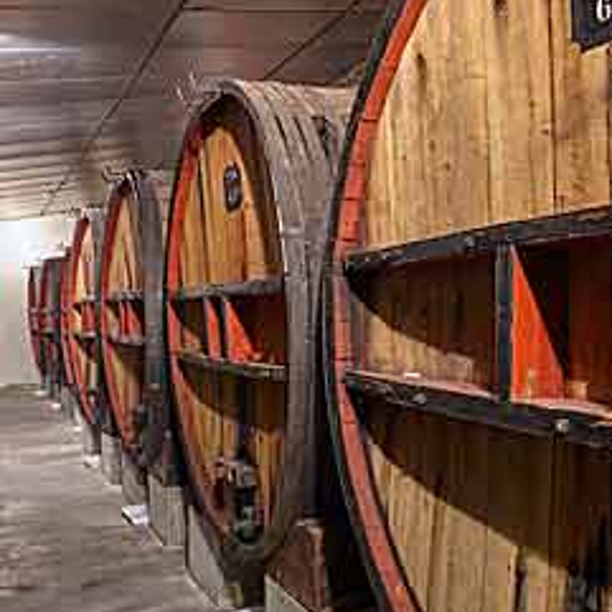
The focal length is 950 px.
Q1. What's the z-distance of the red painted barrel rim seen at (288, 303) from the camera (feet)? Just the number.
A1. 12.4

Q2. Checking: how far is the oak barrel seen at (252, 311) from the red painted barrel rim seen at (288, 303) (feet)? Just the number.
A2. 2.9

Q3. Tell me: the oak barrel seen at (252, 311) or the spot at pixel (577, 118), which is nearer the camera?
A3. spot at pixel (577, 118)

Q4. How far into the scene is the spot at pixel (610, 26), counting from the camera (feet)? Just the number.
A4. 7.4

Q5. how far away is the spot at pixel (397, 478) from the camera in this shot
[feet] Just the number.
A5. 10.4

